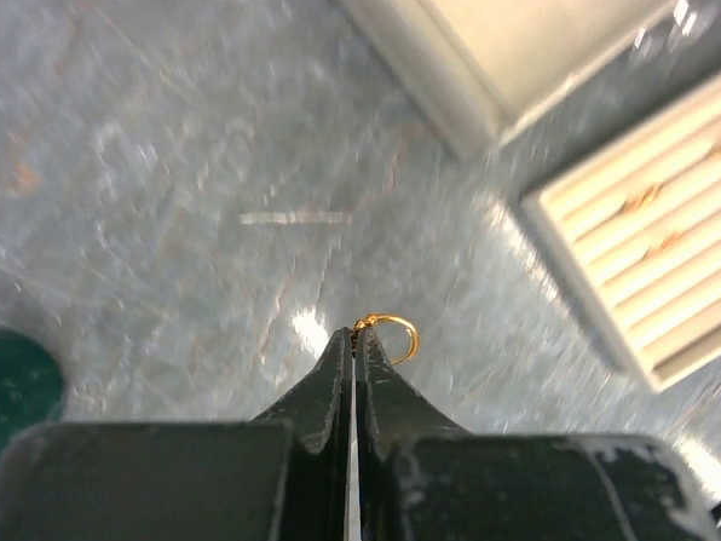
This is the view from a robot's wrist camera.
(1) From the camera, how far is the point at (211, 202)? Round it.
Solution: Roughly 0.29 m
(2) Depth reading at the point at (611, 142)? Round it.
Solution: Roughly 0.27 m
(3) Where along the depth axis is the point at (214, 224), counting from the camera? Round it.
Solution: Roughly 0.29 m
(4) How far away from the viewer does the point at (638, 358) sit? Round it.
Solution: Roughly 0.27 m
